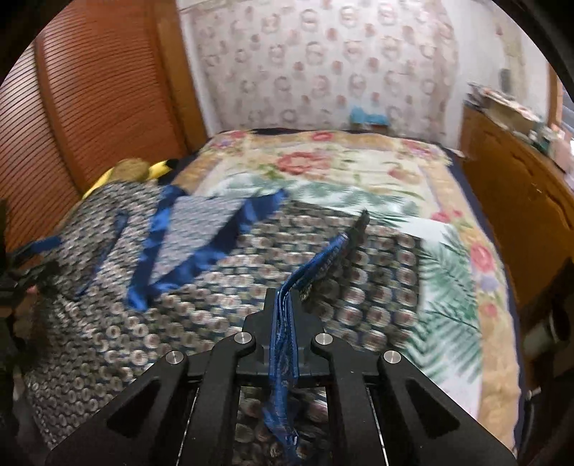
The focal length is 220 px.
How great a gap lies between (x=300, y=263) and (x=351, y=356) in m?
0.14

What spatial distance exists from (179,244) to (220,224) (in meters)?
0.06

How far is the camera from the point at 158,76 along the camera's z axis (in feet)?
2.76

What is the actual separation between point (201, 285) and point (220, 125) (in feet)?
7.33

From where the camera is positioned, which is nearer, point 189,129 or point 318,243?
point 318,243

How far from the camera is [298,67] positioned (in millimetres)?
1425

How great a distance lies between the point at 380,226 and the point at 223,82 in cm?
214.4

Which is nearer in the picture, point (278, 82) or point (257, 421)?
point (257, 421)

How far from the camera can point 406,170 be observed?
0.82m

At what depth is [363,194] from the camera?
2.321 feet

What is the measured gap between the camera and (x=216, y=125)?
2.02 metres

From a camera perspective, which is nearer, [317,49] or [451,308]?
[451,308]

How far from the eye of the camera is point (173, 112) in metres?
1.04

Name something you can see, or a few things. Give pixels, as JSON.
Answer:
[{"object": "shirt", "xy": [323, 258]}]

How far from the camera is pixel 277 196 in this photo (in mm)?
282

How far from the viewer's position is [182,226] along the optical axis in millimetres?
292

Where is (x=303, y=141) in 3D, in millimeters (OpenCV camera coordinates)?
(120, -524, 1127)

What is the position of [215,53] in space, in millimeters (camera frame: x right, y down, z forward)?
(-602, -1695, 1434)
